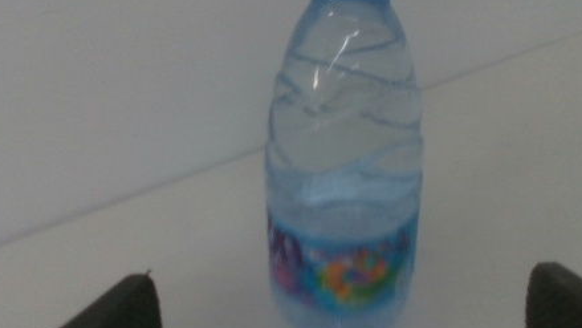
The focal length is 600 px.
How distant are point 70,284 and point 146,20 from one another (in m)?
0.142

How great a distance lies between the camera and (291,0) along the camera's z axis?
1.210 feet

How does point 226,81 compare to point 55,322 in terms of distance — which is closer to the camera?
point 55,322

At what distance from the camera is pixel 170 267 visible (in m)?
0.321

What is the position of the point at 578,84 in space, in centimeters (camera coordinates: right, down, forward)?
(23.7, -6.6, 48.6)

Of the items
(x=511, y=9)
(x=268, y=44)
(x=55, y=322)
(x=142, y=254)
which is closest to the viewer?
(x=55, y=322)

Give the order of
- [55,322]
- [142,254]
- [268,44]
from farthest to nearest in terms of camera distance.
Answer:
[268,44] → [142,254] → [55,322]

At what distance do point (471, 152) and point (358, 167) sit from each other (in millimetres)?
220

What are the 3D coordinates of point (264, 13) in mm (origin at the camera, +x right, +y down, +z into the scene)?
(-16, -90, 362)

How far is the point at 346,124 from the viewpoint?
0.205 meters

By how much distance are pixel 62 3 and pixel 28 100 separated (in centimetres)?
5.2

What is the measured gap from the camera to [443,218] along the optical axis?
0.347 m

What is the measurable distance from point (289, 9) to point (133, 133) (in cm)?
12.0

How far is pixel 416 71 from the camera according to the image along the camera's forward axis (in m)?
0.462

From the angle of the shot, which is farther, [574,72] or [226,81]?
[574,72]

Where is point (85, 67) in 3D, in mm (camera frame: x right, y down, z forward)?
(-106, -50, 317)

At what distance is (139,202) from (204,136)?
0.056 m

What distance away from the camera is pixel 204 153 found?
0.383 metres

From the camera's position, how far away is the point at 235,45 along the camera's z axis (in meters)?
0.361

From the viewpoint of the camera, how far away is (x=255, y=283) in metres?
0.309

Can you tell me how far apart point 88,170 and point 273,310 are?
0.136 meters

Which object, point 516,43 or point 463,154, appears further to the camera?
point 516,43

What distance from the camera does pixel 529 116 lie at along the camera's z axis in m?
0.444
